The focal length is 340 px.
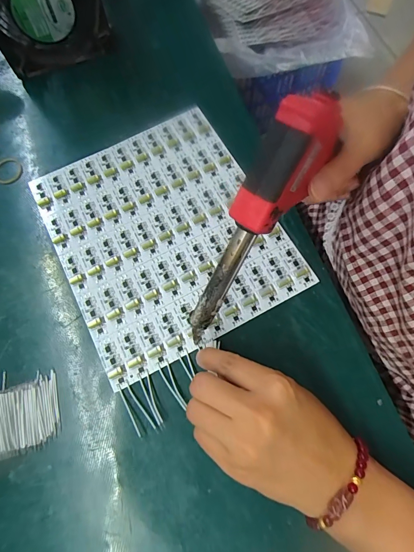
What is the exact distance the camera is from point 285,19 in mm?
802

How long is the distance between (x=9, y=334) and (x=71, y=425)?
0.320 feet

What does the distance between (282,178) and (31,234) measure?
24.8 cm

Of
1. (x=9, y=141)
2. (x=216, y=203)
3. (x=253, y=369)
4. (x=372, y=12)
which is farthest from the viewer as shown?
(x=372, y=12)

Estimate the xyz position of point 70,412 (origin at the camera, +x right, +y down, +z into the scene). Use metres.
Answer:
(-0.110, 0.110, 0.272)

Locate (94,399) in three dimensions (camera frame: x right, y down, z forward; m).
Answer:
(-0.092, 0.100, 0.275)

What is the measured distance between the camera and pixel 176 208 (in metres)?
0.33

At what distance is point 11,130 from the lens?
373 mm

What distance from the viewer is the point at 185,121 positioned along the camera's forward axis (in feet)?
1.20

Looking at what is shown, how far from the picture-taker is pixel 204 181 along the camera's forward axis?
13.40 inches

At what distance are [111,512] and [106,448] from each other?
0.140 ft

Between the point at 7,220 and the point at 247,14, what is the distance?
0.78 m

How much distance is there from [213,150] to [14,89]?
0.827ft

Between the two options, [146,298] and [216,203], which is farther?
[216,203]

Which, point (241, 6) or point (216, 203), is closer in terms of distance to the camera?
point (216, 203)

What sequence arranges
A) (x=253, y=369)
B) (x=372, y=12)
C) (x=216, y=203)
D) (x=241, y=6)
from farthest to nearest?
(x=372, y=12) > (x=241, y=6) > (x=216, y=203) > (x=253, y=369)

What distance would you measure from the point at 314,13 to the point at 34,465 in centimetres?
102.6

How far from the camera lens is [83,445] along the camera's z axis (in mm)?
264

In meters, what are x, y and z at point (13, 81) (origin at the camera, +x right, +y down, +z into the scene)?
(-0.227, -0.228, 0.395)

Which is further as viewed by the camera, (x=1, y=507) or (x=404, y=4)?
(x=404, y=4)

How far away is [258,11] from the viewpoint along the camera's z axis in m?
0.80

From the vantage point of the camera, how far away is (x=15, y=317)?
300 mm

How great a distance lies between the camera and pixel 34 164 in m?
0.36
